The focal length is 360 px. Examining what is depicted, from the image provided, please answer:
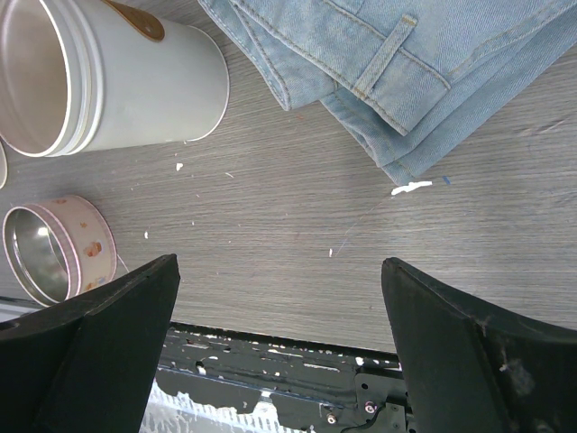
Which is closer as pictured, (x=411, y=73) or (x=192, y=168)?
(x=411, y=73)

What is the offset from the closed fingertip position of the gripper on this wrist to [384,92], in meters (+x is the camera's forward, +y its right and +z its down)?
(0.091, 0.071, -0.105)

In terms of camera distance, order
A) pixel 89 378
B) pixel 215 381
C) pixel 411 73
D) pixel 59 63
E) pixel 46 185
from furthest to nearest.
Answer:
pixel 46 185 > pixel 215 381 > pixel 59 63 > pixel 411 73 > pixel 89 378

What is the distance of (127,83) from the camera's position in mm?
229

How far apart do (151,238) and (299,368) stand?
22.7 centimetres

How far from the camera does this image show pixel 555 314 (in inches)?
9.92

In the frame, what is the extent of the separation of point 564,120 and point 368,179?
0.13 m

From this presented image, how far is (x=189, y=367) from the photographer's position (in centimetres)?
45.6

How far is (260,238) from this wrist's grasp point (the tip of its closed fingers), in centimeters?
20.5

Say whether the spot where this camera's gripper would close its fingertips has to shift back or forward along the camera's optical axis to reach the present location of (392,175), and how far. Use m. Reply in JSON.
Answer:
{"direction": "forward", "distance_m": 0.099}

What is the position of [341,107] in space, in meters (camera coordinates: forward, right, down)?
(0.264, 0.043, -0.084)

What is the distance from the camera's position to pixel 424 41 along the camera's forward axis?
0.730 ft

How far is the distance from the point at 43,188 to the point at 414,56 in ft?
1.68

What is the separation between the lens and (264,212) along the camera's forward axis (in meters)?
0.34

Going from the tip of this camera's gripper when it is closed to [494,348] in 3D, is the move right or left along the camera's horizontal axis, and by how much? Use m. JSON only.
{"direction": "right", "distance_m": 0.044}

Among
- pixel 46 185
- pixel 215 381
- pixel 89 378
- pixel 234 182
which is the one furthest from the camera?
pixel 46 185

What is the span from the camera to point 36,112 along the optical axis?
0.26 meters

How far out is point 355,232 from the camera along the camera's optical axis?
306 mm

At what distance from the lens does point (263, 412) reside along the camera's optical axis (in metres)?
0.41

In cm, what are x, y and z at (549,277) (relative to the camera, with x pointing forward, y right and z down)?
(24.8, 18.8, 4.0)

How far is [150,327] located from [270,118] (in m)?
0.23

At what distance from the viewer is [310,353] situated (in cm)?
36.2

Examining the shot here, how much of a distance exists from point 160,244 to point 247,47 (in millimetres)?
249

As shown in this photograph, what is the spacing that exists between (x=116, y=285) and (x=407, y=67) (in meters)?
0.21

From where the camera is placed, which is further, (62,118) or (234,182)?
(234,182)

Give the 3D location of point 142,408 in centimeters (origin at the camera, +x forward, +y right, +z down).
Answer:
(11.4, -4.6, 6.1)
